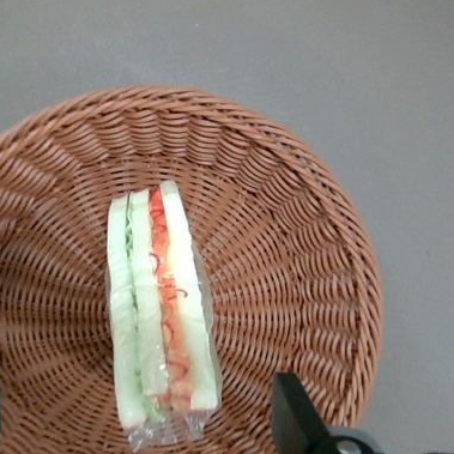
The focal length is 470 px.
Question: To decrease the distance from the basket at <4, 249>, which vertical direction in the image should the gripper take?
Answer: Up.

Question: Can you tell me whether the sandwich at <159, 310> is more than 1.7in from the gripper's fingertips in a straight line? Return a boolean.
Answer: True

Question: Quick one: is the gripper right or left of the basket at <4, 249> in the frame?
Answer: Right.

